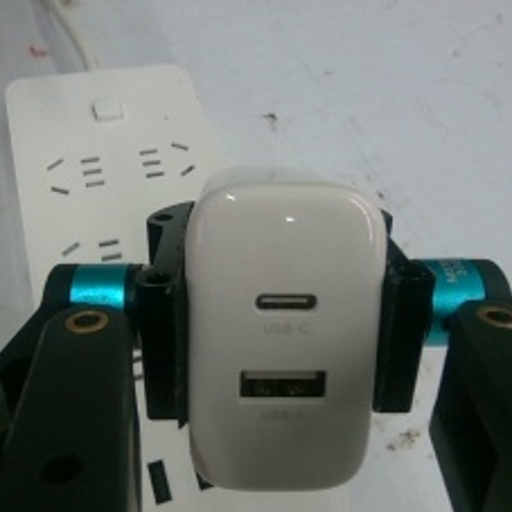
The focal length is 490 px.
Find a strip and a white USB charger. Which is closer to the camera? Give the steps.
Strip: at (86, 147), depth ≈ 21.2 cm
White USB charger: at (280, 328), depth ≈ 8.7 cm
Comparison: 8.7 < 21.2
Answer: white USB charger
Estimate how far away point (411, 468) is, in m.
0.194
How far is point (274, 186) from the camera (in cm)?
8.4
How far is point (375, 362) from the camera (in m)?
0.089
